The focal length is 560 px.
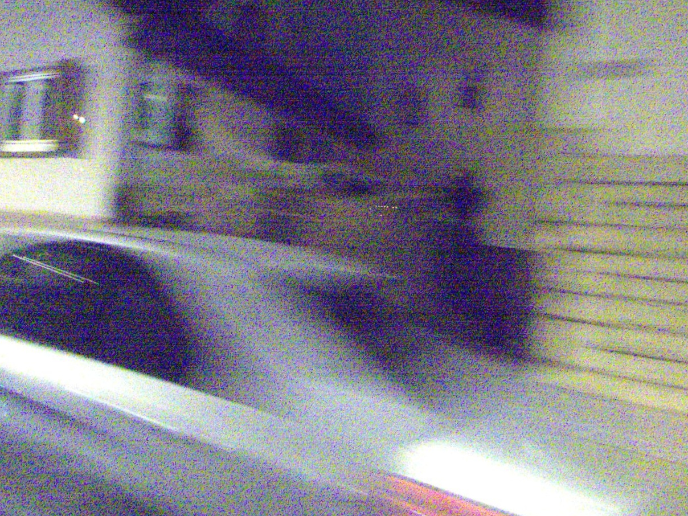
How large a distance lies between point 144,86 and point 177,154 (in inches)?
44.3

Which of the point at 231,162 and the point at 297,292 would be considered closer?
the point at 297,292

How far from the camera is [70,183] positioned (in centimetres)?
793

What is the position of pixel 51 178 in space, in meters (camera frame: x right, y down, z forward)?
(-4.46, -1.16, 8.12)

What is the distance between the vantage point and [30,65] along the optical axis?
835 cm

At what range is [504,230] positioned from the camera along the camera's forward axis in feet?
57.9

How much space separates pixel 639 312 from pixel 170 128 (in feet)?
22.0

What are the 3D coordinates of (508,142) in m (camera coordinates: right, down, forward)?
(4.89, -3.37, 17.52)

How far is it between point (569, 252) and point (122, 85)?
6.13 meters

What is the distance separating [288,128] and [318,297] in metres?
9.83

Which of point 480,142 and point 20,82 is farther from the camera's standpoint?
point 480,142

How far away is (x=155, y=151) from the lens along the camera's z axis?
8.35 metres

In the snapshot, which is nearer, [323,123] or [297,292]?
[297,292]

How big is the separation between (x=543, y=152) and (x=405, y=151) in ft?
16.8

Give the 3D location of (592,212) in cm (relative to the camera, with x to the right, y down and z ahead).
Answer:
(209, -38, 501)

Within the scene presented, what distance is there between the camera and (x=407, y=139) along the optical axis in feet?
51.7

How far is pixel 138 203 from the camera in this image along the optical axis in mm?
7879

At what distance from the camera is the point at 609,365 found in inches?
196

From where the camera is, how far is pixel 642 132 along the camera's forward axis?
493 centimetres

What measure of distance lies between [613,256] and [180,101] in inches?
216

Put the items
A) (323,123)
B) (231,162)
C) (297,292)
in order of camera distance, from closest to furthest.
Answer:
(297,292) < (231,162) < (323,123)

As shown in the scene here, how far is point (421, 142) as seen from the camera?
16.0 meters

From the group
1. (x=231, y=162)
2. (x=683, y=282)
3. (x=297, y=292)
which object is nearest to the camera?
(x=297, y=292)
